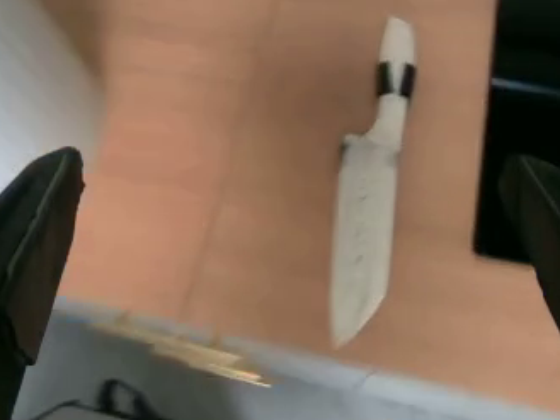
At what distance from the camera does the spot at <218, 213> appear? Roughly 44.1 centimetres
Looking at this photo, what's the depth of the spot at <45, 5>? Roughly 53.3 centimetres
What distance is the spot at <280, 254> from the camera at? Roughly 42.5 centimetres
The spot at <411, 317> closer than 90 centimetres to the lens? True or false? True
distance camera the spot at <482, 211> Roughly 42.5 centimetres
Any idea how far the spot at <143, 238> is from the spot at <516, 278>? Roughly 27.9 centimetres
